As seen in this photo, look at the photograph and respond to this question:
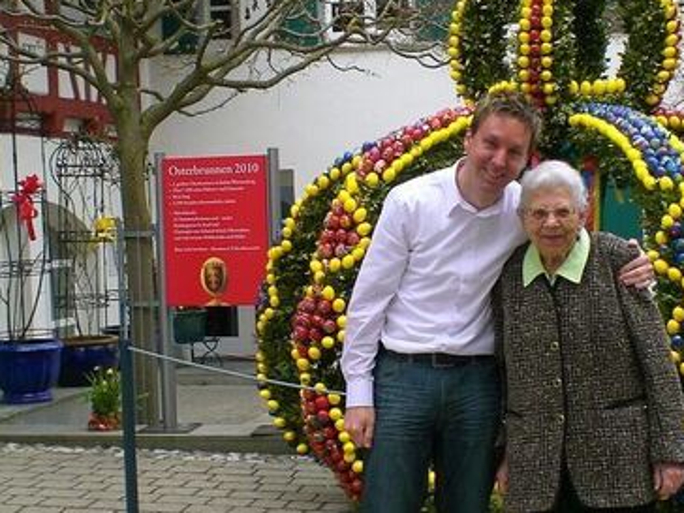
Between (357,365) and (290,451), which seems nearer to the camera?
(357,365)

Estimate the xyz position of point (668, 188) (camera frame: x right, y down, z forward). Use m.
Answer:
(1.22, -0.25, 4.33)

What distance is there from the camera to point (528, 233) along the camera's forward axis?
314cm

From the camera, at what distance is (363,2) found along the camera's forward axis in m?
11.8

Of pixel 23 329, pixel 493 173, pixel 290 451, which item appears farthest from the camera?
pixel 23 329

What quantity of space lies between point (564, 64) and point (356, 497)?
202 centimetres

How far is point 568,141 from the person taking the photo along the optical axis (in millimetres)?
4824

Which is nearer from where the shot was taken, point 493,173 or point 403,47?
point 493,173

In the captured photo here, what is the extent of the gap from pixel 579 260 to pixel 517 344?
0.28 meters

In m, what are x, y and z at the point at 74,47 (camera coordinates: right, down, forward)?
(-3.01, -2.35, 13.61)

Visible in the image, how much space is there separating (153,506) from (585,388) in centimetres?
401

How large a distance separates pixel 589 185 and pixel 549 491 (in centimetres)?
207

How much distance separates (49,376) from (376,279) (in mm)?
7478

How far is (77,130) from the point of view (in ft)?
46.0

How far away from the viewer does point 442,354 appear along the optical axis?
3218 millimetres

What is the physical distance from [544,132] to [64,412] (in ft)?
20.1

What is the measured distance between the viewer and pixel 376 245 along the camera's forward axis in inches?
129

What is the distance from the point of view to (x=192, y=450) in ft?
27.1

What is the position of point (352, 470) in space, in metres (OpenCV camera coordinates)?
(0.04, 0.88, 4.89)

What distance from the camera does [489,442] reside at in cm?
324

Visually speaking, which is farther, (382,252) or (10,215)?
(10,215)

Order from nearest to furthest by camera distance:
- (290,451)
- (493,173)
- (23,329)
(493,173), (290,451), (23,329)

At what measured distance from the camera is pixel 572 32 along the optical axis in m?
4.88
